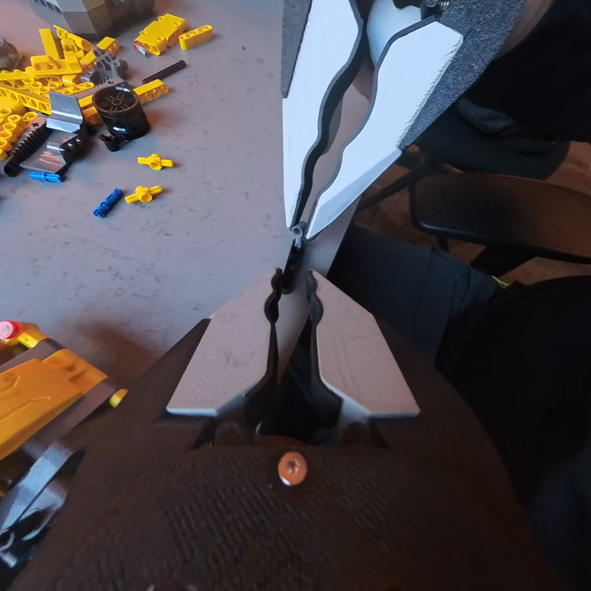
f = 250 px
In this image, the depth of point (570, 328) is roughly 0.16 meters.
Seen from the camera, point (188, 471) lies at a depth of 0.05 meters.
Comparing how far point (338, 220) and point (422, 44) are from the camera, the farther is point (338, 220).
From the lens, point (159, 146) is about 0.19 meters away.
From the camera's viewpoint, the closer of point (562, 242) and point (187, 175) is point (187, 175).
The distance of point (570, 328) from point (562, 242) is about 0.15 meters.
